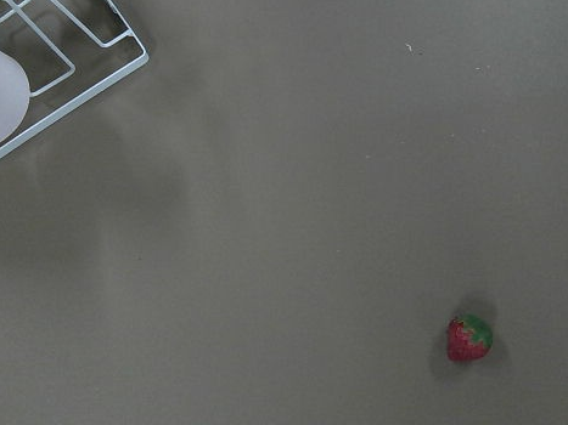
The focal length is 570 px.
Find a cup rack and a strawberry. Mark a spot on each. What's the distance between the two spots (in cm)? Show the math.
Cup rack: pixel (72, 47), depth ≈ 49.0 cm
Strawberry: pixel (470, 336), depth ≈ 40.3 cm
Difference across the image ≈ 38.3 cm
Depth difference = 49.0 - 40.3 = 8.7 cm
Straight-line distance = √(difference across the image² + depth difference²) = √(38.3² + 8.7²) = 39.3 cm
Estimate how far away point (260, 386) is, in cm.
42.1
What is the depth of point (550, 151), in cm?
46.6
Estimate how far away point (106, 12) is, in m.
0.50
